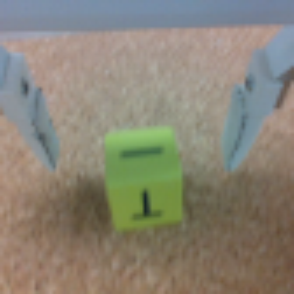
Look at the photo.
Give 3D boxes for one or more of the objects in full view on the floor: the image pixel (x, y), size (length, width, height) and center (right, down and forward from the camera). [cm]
yellow-green block: [141, 166]; [3.4, 3.4, 3.6]; [-0.2, 1.6, 18.3] cm

